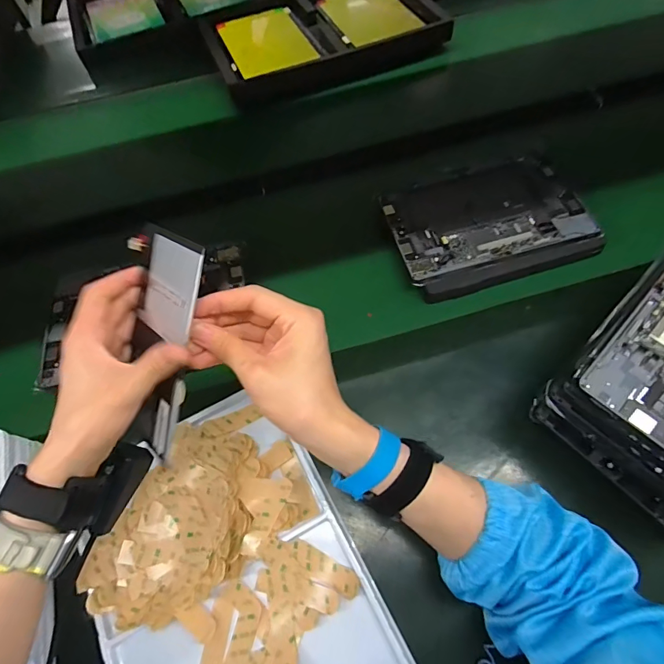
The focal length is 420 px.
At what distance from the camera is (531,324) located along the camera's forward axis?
51.2 centimetres

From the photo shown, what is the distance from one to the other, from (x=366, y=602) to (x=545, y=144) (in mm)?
661

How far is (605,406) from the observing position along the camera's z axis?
337mm

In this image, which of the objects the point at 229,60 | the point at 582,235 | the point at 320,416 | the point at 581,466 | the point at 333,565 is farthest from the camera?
the point at 229,60

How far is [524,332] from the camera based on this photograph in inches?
20.04

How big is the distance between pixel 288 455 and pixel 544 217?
45.6 centimetres

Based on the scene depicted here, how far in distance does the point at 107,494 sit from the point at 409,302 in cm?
38.4

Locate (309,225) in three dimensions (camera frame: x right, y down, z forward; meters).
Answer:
(-0.033, -0.153, 0.598)

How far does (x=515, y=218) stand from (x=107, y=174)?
0.61m

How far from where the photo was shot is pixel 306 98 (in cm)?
75.5

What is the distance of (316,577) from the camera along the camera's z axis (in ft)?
1.30

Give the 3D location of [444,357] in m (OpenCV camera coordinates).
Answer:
(0.134, 0.030, 0.495)

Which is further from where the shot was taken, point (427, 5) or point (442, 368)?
point (427, 5)

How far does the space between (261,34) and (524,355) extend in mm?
1281

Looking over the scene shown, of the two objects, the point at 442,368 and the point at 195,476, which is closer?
the point at 195,476

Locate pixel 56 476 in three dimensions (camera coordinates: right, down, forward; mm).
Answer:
(-187, 98, 283)

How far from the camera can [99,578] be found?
395 millimetres

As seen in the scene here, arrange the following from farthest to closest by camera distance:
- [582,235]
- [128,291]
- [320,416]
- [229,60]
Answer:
[229,60] → [582,235] → [128,291] → [320,416]

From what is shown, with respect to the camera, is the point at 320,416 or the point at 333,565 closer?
the point at 320,416

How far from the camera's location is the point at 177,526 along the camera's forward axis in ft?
1.35

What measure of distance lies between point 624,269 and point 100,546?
0.67 m

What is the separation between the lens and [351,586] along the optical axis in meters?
0.39

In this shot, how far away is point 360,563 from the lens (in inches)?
15.71
